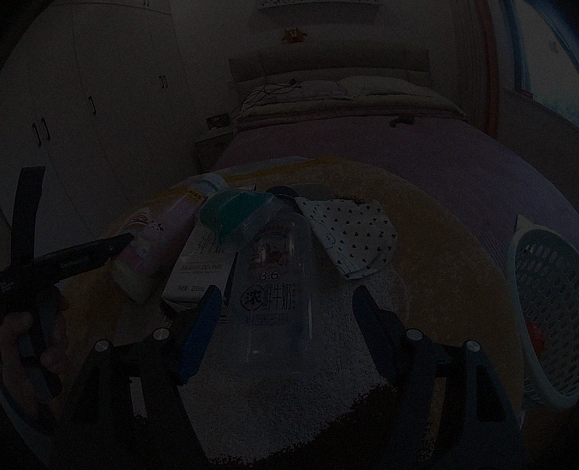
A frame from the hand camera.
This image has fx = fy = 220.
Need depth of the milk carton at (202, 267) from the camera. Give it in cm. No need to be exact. 15 cm
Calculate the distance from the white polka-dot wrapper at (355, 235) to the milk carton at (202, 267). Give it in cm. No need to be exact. 12 cm
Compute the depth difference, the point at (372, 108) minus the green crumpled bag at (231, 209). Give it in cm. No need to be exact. 107 cm
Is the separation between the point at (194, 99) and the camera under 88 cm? no
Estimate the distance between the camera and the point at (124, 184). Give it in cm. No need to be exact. 106 cm
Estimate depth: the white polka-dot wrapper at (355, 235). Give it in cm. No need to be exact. 18 cm
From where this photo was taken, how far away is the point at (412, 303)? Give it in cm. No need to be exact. 14 cm
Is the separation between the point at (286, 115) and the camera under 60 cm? no
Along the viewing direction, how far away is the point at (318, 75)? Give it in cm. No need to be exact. 154 cm
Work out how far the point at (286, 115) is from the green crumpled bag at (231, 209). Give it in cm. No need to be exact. 134 cm
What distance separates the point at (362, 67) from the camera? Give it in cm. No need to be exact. 148 cm
